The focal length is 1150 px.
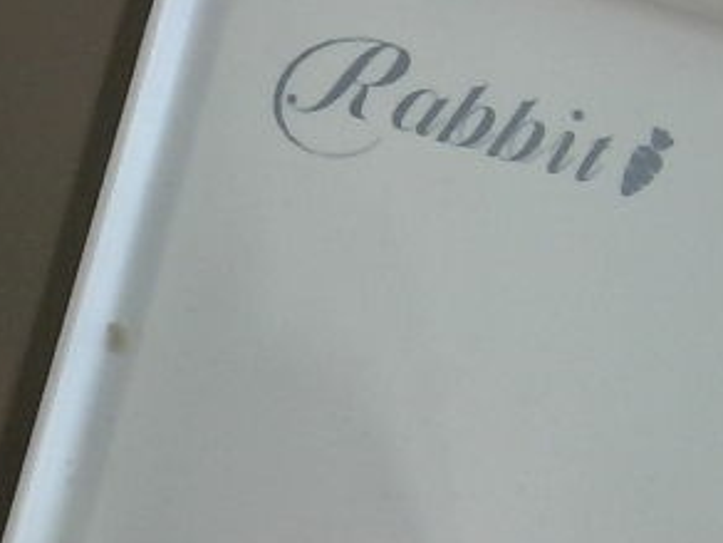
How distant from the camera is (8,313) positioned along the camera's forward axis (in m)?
0.226

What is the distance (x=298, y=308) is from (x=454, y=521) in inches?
2.15

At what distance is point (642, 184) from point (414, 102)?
0.054 meters

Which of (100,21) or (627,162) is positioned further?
(627,162)

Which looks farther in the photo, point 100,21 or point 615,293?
point 615,293

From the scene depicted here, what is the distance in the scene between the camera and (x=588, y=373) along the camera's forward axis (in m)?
0.254

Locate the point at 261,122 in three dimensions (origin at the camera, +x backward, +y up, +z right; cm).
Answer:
(-24.0, 3.1, -2.1)

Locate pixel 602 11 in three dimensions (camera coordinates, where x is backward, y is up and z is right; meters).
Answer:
(-0.260, 0.058, 0.053)

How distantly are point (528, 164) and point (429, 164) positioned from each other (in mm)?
22

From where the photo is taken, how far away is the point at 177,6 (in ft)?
0.757

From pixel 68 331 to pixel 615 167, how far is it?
123 millimetres

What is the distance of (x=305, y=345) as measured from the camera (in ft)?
0.786

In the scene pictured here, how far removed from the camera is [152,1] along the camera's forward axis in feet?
0.778

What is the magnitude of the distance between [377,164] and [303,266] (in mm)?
27

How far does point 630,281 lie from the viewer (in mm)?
257

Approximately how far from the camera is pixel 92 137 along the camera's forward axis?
0.763ft

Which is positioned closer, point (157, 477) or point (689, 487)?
point (157, 477)

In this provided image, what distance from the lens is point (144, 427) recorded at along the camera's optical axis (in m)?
0.231

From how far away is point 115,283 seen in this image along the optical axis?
229 millimetres

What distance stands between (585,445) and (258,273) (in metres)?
0.079

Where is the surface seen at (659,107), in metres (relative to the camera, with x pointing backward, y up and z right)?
(-0.262, 0.036, 0.065)
